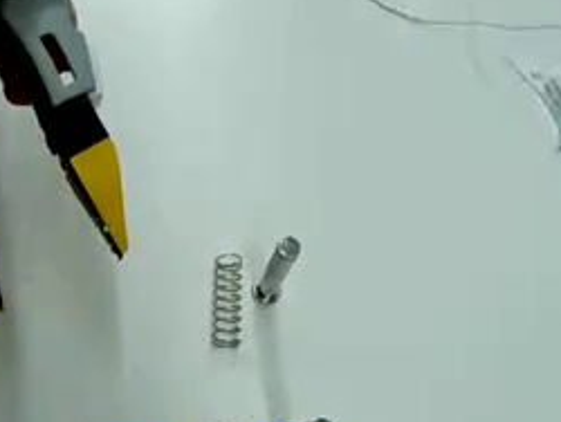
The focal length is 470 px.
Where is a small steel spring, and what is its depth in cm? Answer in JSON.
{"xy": [230, 265], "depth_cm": 27.4}
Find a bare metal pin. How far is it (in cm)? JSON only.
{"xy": [270, 288], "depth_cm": 25.2}
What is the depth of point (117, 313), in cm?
25.4
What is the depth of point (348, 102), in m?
0.359
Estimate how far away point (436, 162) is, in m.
0.339
